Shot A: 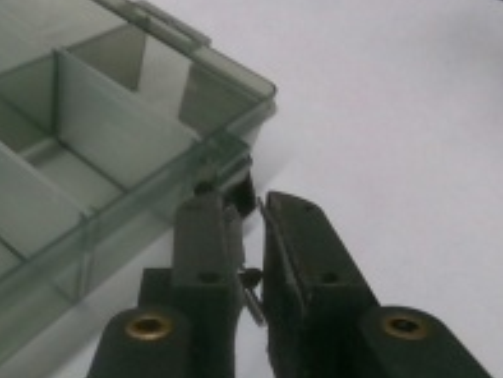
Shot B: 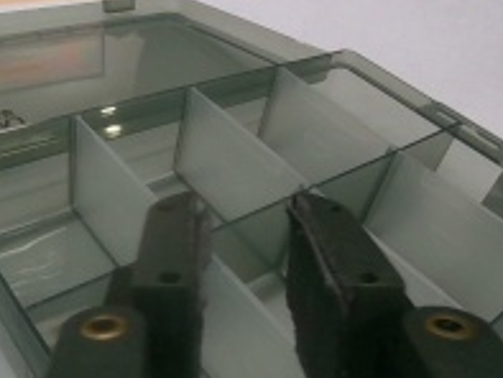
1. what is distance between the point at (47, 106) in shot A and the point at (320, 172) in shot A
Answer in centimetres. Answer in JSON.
{"result_cm": 11.9}
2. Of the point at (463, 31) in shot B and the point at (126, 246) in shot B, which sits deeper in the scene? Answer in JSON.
{"result": "point at (463, 31) in shot B"}
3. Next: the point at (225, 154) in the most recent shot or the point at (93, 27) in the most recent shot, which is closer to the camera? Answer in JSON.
{"result": "point at (225, 154) in the most recent shot"}
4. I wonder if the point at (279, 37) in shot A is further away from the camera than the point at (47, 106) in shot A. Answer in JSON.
{"result": true}
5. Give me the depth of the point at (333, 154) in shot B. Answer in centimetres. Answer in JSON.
{"result_cm": 23.1}
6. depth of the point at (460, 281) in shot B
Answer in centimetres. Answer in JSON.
{"result_cm": 20.6}
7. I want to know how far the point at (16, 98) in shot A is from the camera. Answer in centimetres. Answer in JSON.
{"result_cm": 18.2}
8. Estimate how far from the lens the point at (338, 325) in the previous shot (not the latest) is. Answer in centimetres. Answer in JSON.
{"result_cm": 7.8}
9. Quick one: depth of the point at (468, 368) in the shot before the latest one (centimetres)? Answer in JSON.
{"result_cm": 6.6}
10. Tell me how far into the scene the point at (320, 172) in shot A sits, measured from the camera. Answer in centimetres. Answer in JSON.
{"result_cm": 24.9}
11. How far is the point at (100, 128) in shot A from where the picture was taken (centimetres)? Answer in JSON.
{"result_cm": 19.6}
